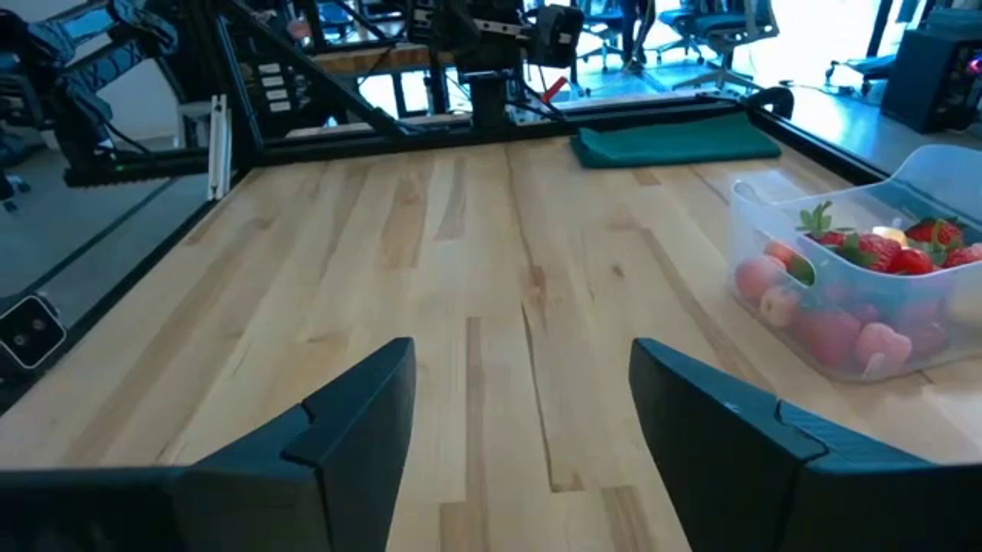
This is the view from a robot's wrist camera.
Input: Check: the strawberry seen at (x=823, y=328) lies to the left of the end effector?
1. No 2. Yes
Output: 1. No
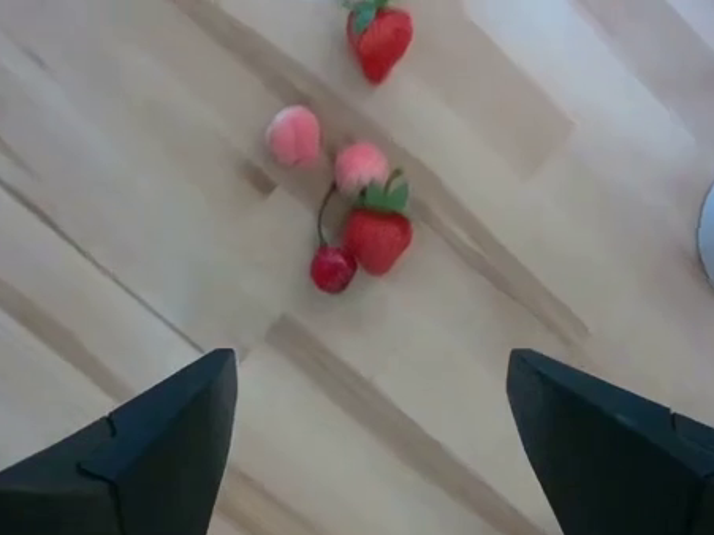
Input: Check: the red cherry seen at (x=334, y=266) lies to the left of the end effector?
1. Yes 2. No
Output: 1. Yes
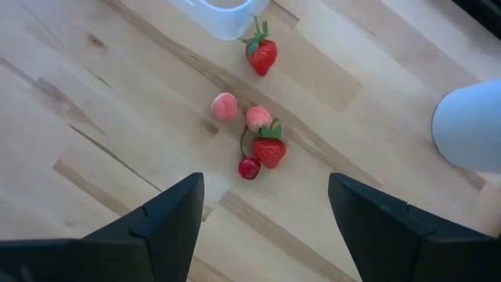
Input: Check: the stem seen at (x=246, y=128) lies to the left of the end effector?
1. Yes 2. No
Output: 1. Yes
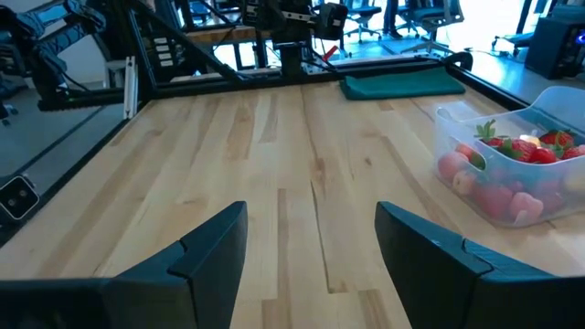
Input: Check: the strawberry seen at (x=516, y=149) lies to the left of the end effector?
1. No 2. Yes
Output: 1. No
